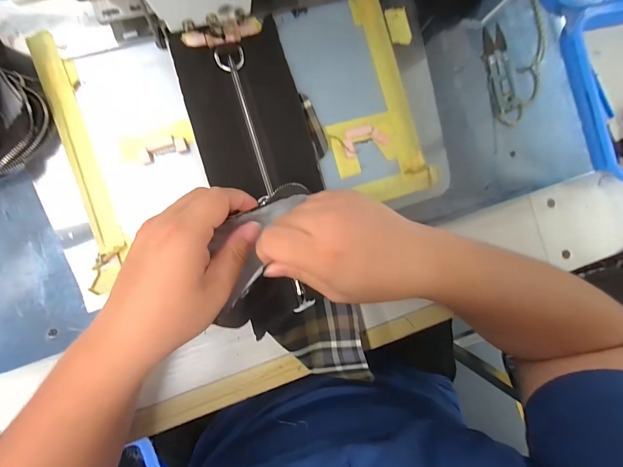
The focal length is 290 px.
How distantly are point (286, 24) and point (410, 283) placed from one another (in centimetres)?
29.4

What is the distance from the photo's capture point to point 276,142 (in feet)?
1.004

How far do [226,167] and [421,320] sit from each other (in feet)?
0.929

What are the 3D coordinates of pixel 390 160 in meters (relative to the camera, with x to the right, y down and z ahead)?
(0.088, -0.083, 0.331)

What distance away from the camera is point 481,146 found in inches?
14.05

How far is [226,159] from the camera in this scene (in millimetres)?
299

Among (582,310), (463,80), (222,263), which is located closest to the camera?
(222,263)

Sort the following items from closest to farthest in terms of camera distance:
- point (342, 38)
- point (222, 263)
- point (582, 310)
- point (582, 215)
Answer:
point (222, 263) → point (582, 310) → point (342, 38) → point (582, 215)

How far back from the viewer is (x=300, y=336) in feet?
1.058

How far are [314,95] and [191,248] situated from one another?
210 millimetres

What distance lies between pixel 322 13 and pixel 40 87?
0.294 m

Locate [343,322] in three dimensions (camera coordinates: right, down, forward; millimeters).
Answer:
(34, 96, 326)

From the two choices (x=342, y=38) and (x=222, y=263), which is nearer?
(x=222, y=263)

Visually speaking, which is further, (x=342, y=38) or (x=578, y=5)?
(x=578, y=5)

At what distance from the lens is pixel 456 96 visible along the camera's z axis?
0.357m

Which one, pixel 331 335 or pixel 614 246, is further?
pixel 614 246

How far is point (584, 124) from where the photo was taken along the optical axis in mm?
374

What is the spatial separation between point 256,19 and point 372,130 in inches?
6.67

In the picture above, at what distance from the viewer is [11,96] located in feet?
0.811

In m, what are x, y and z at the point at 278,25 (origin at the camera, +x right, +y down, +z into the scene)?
(-0.036, -0.223, 0.307)

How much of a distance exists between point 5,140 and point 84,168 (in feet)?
0.219

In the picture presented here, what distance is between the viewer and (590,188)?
399 millimetres

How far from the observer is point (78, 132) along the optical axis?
279mm
